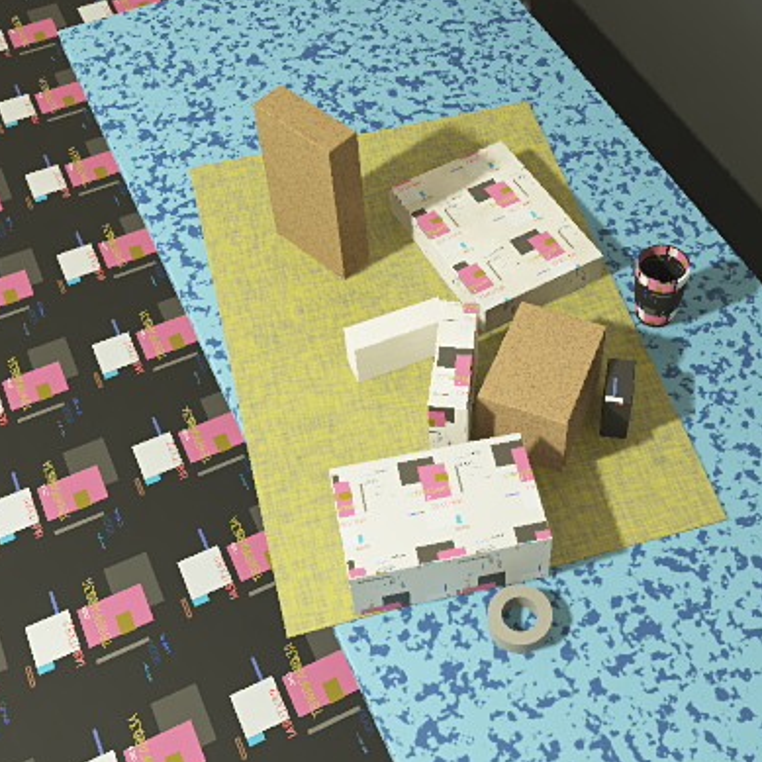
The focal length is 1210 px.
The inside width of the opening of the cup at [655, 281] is 4.8 cm.
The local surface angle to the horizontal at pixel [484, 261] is 0 deg.
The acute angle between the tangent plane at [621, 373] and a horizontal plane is 0 deg.
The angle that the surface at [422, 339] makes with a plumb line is 0 deg.
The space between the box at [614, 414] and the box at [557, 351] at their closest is 0.9 cm.
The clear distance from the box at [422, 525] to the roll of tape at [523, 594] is 0.9 cm.
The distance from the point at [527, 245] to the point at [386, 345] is 19.7 cm.
